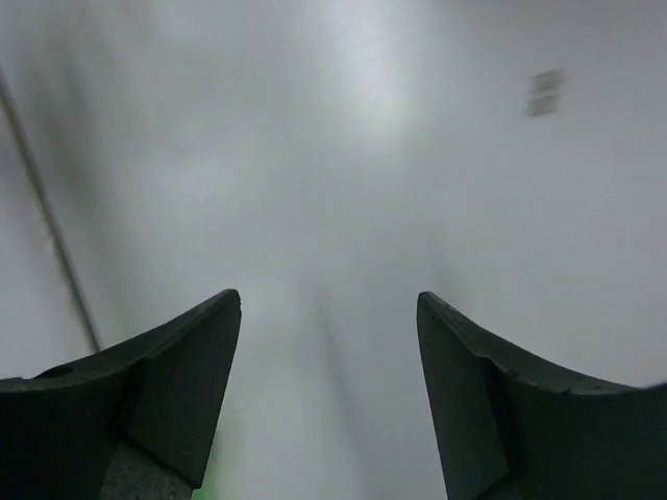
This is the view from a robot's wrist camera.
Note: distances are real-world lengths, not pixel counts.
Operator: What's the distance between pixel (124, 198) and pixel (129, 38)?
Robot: 12.3 centimetres
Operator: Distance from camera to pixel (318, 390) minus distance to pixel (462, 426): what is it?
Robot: 24.4 centimetres
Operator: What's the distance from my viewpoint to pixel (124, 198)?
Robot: 32.8 centimetres
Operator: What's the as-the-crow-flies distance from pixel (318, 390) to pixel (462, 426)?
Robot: 26.1 centimetres
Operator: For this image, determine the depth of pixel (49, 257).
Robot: 34.0 centimetres
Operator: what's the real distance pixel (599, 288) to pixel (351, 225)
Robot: 19.0 centimetres
